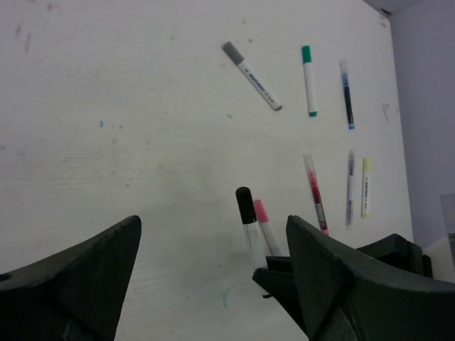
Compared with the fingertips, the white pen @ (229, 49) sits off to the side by 0.8 centimeters to the right.
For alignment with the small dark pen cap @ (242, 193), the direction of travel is right.
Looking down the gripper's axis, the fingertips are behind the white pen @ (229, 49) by 28.4 centimeters.
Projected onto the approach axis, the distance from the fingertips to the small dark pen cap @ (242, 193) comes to 5.6 centimeters.
